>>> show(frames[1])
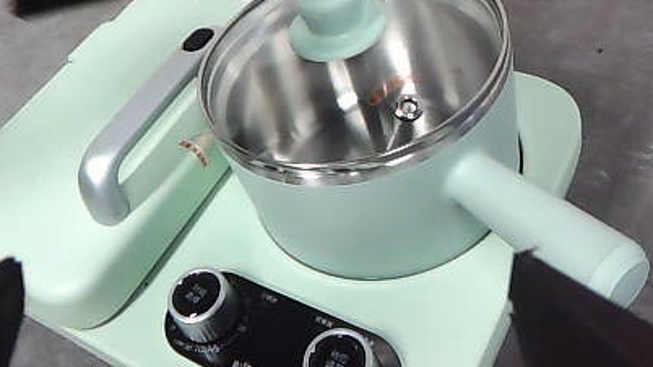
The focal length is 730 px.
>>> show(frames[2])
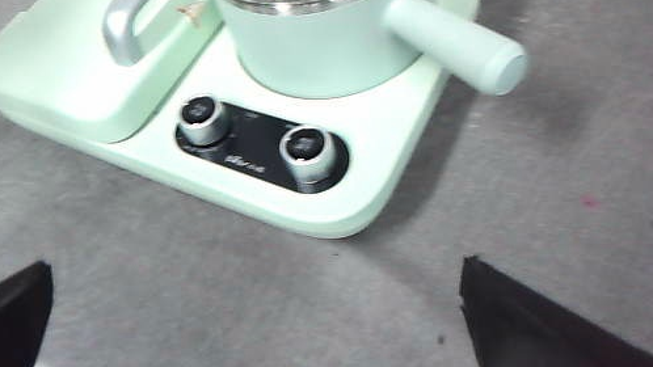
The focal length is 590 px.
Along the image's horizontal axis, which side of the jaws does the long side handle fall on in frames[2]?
left

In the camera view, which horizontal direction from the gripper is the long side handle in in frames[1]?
right

